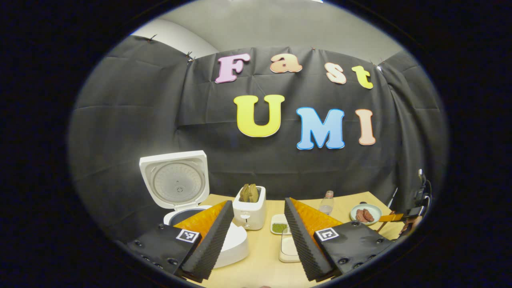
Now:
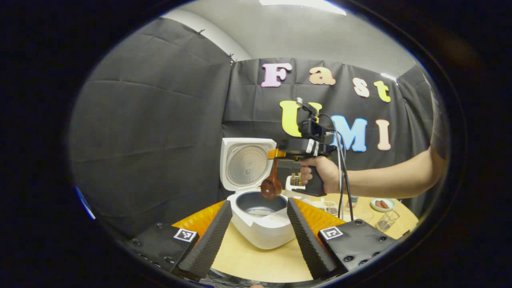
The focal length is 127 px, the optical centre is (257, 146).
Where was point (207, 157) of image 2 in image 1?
hidden
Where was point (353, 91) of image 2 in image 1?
[325, 78]
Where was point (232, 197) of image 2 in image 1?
[168, 216]
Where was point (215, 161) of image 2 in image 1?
hidden
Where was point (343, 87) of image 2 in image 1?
[312, 74]
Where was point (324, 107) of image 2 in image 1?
[288, 99]
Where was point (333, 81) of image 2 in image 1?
[298, 68]
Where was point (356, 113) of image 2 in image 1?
[330, 104]
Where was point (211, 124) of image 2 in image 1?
[164, 132]
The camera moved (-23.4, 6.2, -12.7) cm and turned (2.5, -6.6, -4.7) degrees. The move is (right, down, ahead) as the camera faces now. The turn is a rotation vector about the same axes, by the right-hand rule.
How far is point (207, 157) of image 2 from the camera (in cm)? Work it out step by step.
In image 1: hidden, so can't triangulate
Depth by eye ≈ 99.0 cm
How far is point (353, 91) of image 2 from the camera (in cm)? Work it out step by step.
In image 1: (325, 78)
Lens distortion: too large to triangulate
Depth by eye ≈ 82.4 cm
